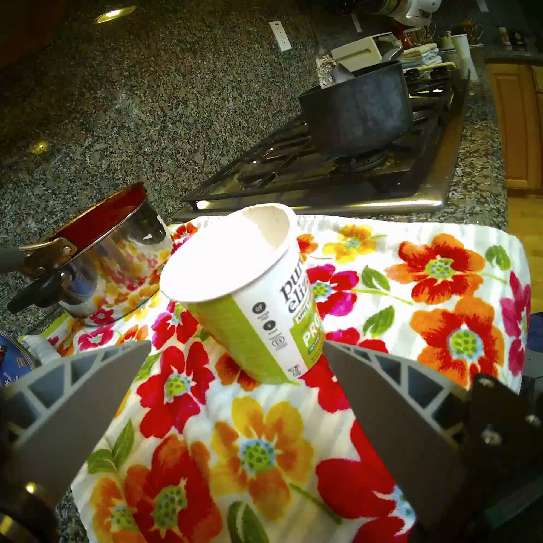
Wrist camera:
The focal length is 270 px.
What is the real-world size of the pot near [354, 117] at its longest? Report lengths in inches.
~5.4in
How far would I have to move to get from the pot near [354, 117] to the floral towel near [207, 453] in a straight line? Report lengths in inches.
~14.7in
